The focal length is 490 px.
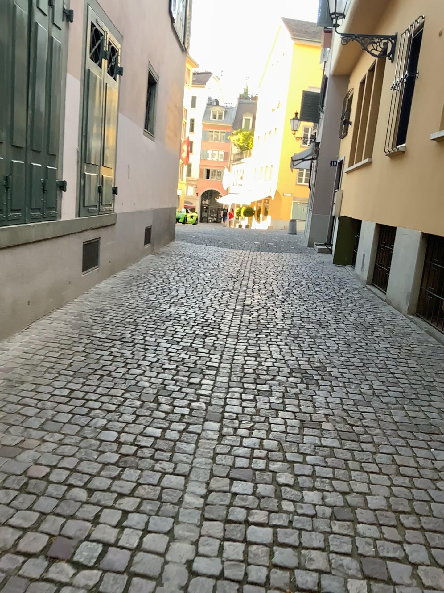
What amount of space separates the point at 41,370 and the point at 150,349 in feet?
2.94

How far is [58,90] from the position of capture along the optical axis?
4.16 m

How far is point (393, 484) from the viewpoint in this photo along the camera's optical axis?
225cm

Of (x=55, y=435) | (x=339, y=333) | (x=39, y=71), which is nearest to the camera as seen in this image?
(x=55, y=435)

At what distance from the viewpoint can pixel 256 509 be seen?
2.01m

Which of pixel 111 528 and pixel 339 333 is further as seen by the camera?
pixel 339 333

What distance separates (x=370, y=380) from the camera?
11.9 feet

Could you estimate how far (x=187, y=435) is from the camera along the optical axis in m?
2.59

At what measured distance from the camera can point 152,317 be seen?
15.5 ft

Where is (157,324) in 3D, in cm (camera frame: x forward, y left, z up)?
(454, 59, -32)

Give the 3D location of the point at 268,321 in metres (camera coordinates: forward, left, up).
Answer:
(4.99, -0.48, -0.33)

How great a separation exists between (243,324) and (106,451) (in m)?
2.65

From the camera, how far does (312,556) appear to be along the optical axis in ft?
5.77

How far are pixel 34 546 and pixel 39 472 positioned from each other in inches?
18.2

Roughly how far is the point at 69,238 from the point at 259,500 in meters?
3.55

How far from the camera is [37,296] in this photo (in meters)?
4.20

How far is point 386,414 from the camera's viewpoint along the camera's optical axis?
301 cm

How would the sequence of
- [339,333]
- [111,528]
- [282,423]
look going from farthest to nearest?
[339,333] → [282,423] → [111,528]

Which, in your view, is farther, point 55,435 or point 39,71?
point 39,71

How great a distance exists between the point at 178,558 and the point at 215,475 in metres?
0.57

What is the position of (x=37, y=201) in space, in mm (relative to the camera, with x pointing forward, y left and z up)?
(4051, 1523, 731)

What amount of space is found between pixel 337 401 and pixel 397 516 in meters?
1.19
